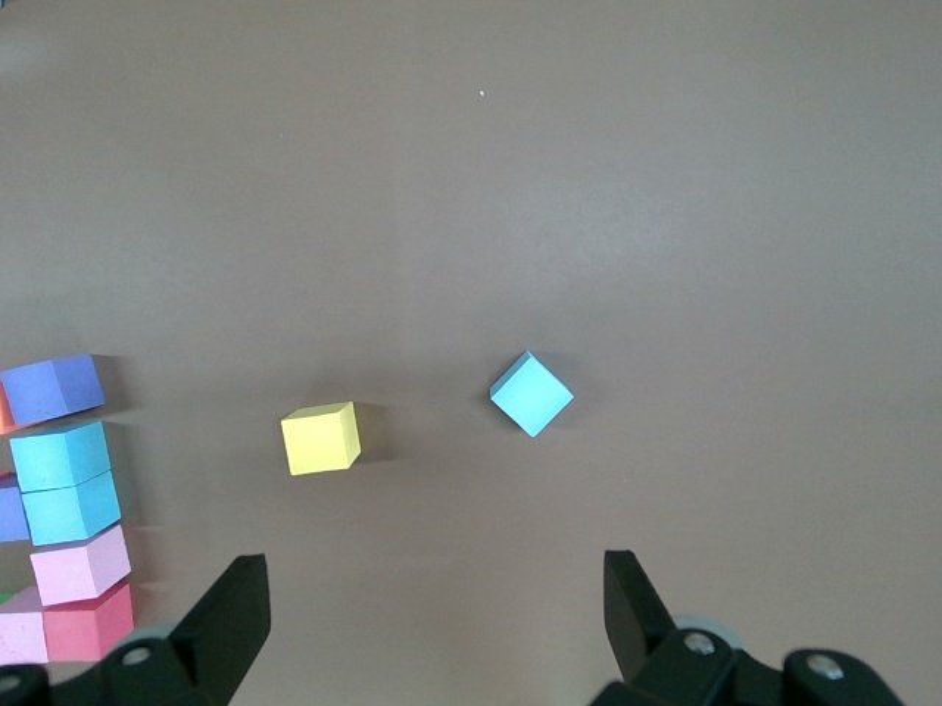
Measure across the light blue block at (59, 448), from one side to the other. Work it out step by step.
Actual size ≈ 6.3 cm
Edges: (55, 428), (66, 485)
Size in the image = √((66 - 55)² + (485 - 428)²) = 58 px
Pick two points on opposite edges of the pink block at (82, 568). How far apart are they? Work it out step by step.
Actual size ≈ 6.4 cm
Edges: (74, 543), (92, 598)
Size in the image = √((92 - 74)² + (598 - 543)²) = 58 px
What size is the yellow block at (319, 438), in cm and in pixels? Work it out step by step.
Actual size ≈ 7.5 cm
Edges: (285, 444), (357, 433)
Size in the image = √((357 - 285)² + (444 - 433)²) = 73 px
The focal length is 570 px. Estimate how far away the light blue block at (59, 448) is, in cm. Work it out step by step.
Depth = focal length × actual size / size in the image = 570 × 6.3 / 58 = 61.9 cm
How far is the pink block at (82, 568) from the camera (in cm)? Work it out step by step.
Depth = focal length × actual size / size in the image = 570 × 6.4 / 58 = 62.9 cm
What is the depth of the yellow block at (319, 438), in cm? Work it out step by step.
Depth = focal length × actual size / size in the image = 570 × 7.5 / 73 = 58.6 cm
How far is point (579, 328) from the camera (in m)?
0.624
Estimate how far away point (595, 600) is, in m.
0.662
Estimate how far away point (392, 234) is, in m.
0.619
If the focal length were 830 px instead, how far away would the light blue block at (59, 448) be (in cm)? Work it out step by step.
Depth = focal length × actual size / size in the image = 830 × 6.3 / 58 = 90.2 cm
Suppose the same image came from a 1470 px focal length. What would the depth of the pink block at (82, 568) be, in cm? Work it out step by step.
Depth = focal length × actual size / size in the image = 1470 × 6.4 / 58 = 162.2 cm
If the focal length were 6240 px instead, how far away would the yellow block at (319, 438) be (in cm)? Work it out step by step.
Depth = focal length × actual size / size in the image = 6240 × 7.5 / 73 = 641.1 cm
